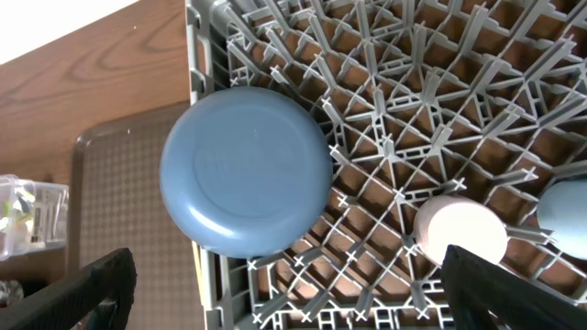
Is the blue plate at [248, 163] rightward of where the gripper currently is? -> nope
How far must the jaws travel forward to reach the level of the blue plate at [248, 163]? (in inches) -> 8.1 in
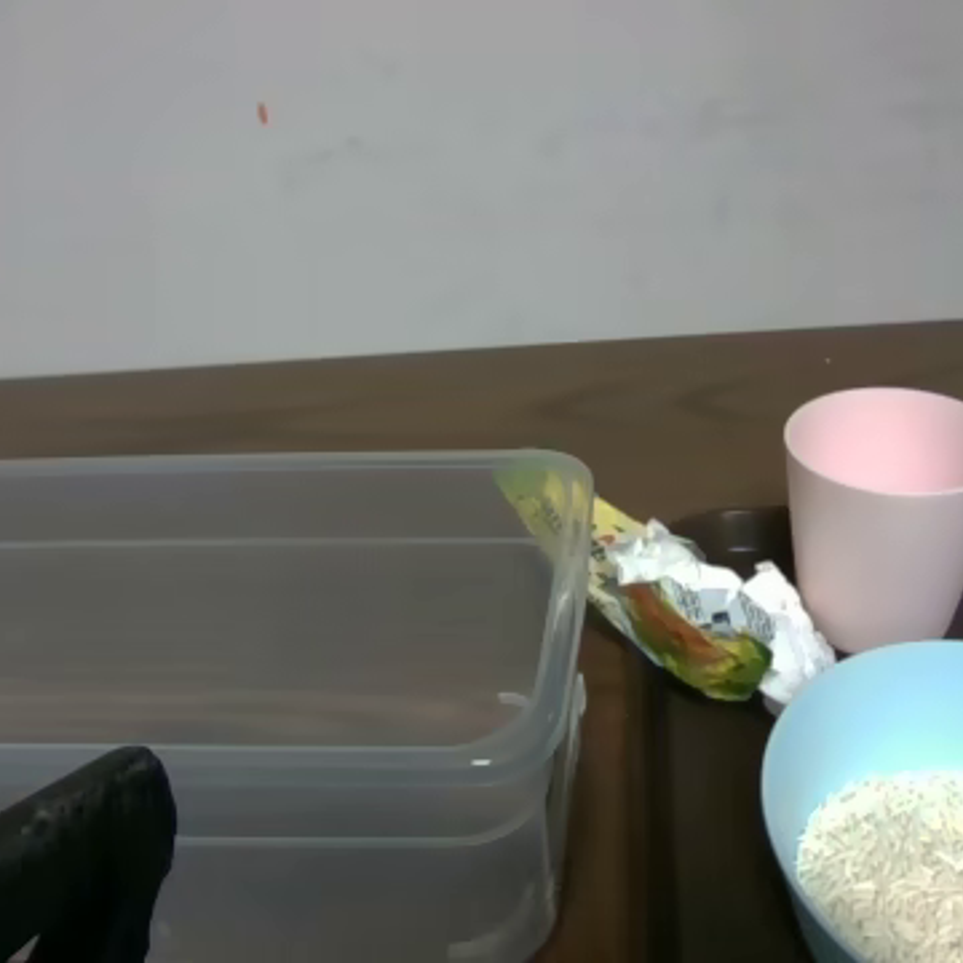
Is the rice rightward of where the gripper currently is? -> yep
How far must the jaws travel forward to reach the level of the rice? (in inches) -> 3.8 in
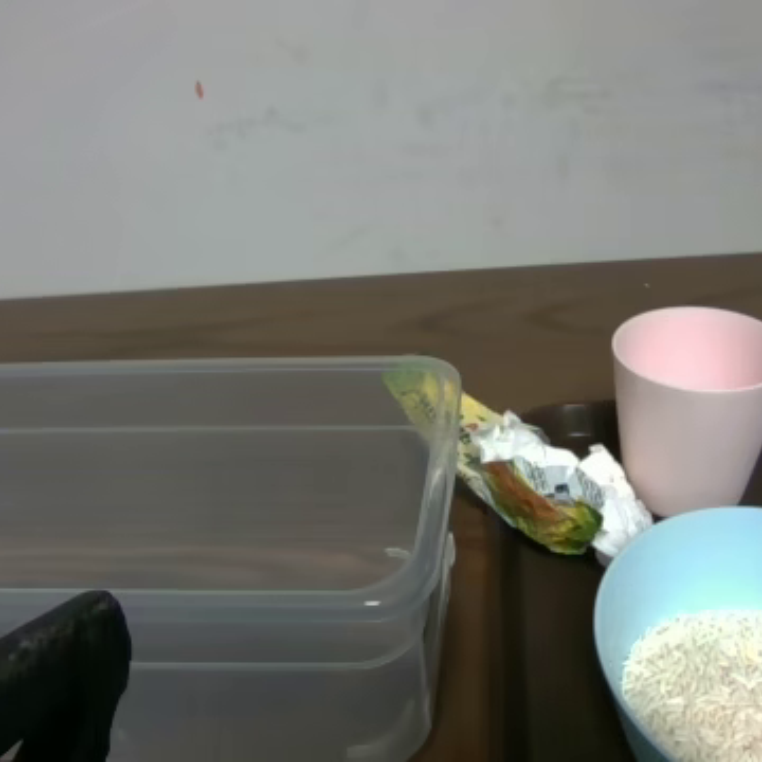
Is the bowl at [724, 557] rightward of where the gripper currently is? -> yep
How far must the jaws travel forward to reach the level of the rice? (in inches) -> 3.8 in
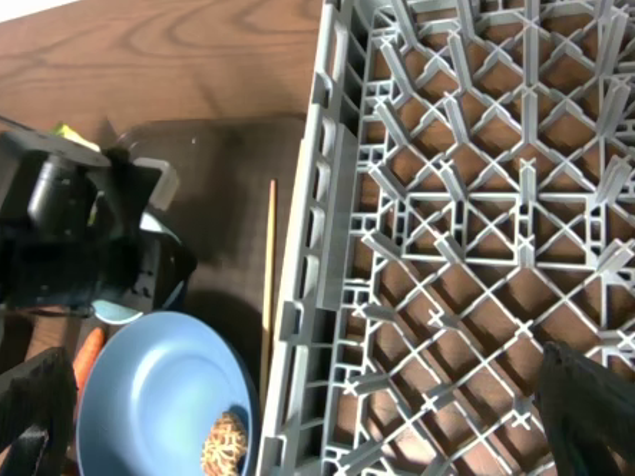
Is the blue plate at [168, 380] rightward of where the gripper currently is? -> nope
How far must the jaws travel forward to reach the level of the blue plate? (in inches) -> 11.6 in
